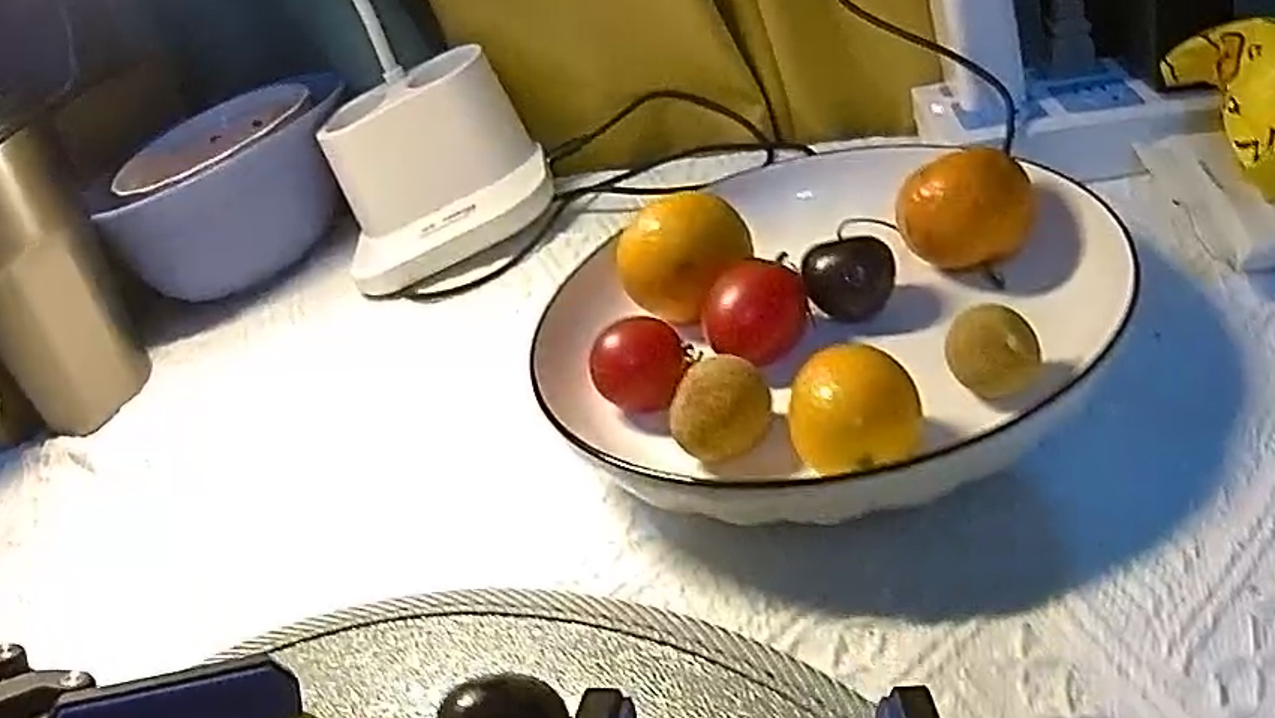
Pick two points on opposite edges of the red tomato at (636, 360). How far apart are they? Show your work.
Physical size ≈ 2.7 cm
Opposite edges: (616, 405), (656, 318)
Size in the image = √((656 - 616)² + (405 - 318)²) = 96 px
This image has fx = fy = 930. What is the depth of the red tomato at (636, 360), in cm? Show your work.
Depth = focal length × physical size / size in the image = 930 × 2.7 / 96 = 26.2 cm
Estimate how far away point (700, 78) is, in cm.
41.1
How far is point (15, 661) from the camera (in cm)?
14.8
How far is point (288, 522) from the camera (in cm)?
27.8
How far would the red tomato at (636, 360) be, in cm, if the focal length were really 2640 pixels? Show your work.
Depth = focal length × physical size / size in the image = 2640 × 2.7 / 96 = 74.3 cm
